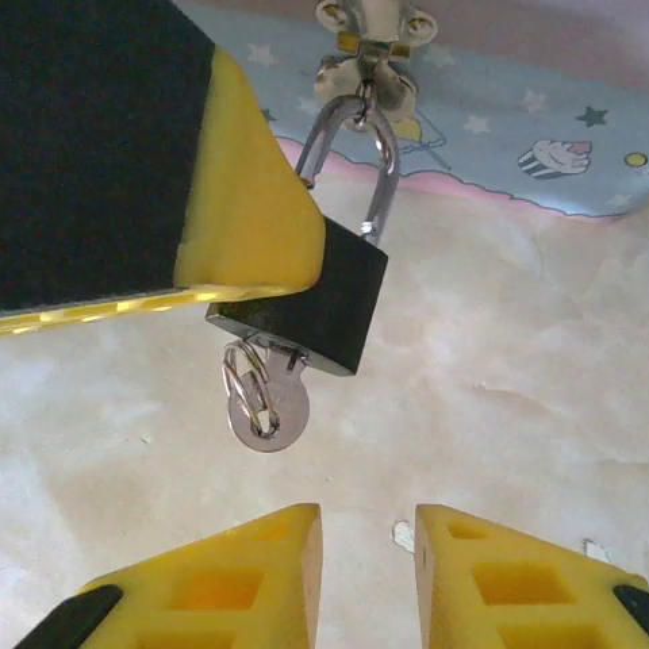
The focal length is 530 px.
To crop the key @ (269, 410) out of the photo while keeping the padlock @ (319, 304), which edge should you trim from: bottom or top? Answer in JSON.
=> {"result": "bottom"}
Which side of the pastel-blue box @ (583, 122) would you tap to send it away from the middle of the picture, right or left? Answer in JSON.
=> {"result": "left"}
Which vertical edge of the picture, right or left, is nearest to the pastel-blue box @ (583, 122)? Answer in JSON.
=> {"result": "right"}
